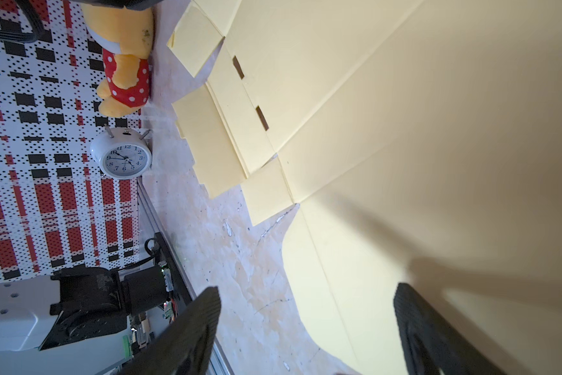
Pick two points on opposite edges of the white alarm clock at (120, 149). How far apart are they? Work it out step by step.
Real span ≈ 9.3 cm
Endpoints: (119, 179), (122, 127)
Span in the image = √((122 − 119)² + (179 − 127)²) = 52 px
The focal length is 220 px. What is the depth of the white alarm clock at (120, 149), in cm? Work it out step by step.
Depth = focal length × real span / span in the image = 220 × 9.3 / 52 = 39.3 cm
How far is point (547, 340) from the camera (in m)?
0.072
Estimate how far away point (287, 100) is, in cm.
14.2
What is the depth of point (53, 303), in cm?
26.0
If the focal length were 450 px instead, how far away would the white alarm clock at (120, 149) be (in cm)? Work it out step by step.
Depth = focal length × real span / span in the image = 450 × 9.3 / 52 = 80.5 cm
